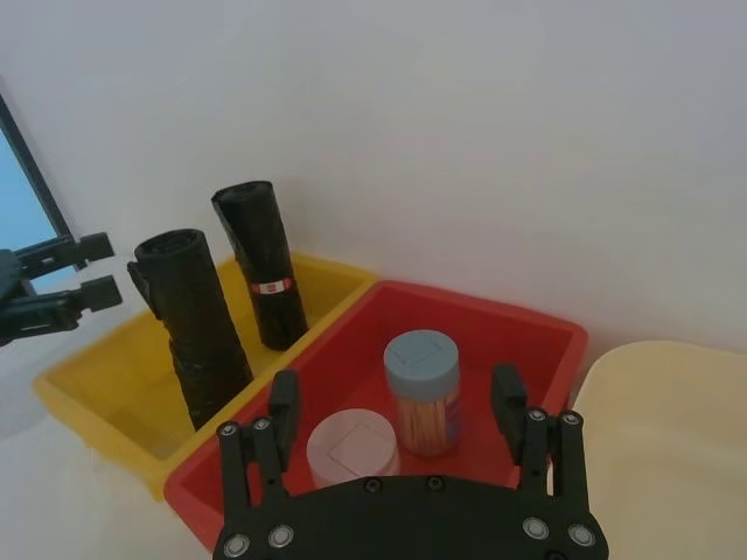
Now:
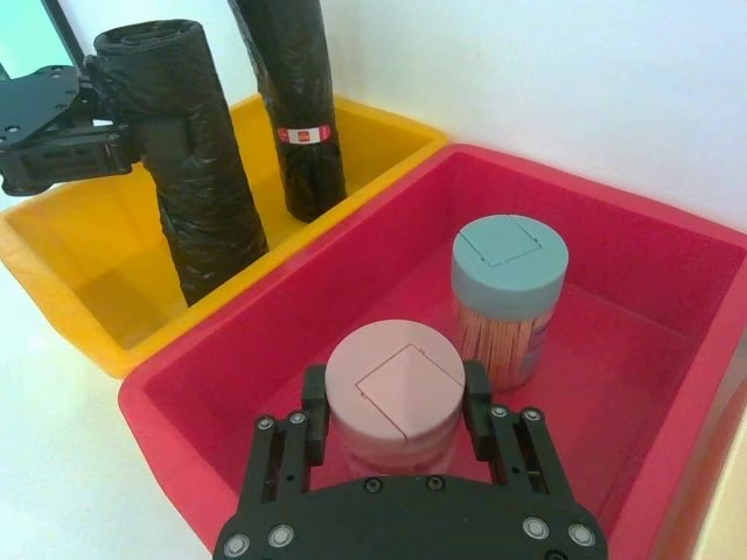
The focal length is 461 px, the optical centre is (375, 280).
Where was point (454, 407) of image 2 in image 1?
[390, 459]
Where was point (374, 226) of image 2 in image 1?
[330, 349]
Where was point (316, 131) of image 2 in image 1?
[281, 283]
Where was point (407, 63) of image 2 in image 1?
[341, 228]
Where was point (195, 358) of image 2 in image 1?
[214, 460]
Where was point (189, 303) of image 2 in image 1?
[197, 426]
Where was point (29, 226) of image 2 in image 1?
[63, 382]
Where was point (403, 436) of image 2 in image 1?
[359, 476]
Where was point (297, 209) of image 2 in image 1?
[270, 341]
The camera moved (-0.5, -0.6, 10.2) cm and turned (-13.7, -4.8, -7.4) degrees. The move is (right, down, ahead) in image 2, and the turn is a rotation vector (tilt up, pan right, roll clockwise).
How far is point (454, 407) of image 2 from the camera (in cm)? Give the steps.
Same point in image 1: (390, 459)
Lens distortion: small
Without the rotation = (390, 459) rotated by (13.7, 4.8, 7.4) degrees = (412, 344)
Parallax in y = 344 − 407 = -63 px
Pixels from centre = 344 − 280 = 64 px
Depth = (focal length × move down − pixels from centre × move ahead) / parallax = (461 × (-0.6) − 64 × 10.2) / (-63) = (-276.6 − 652.8) / (-63) = -929.4 / (-63) = 14.8 cm
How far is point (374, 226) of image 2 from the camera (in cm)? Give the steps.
Same point in image 1: (330, 349)
Lens distortion: small
Without the rotation = (330, 349) rotated by (13.7, 4.8, 7.4) degrees = (368, 235)
Parallax in y = 235 − 226 = 9 px, too small to triangulate
Estimated depth ≈ 25.0 cm
